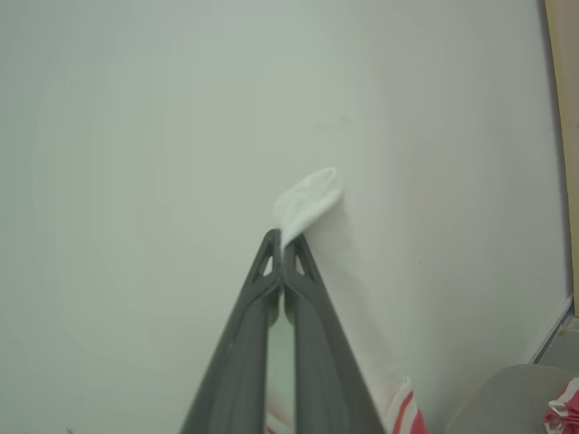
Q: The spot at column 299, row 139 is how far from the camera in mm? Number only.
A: 421
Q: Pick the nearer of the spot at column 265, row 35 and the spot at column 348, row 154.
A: spot at column 265, row 35
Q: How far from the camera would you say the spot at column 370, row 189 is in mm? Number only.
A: 496
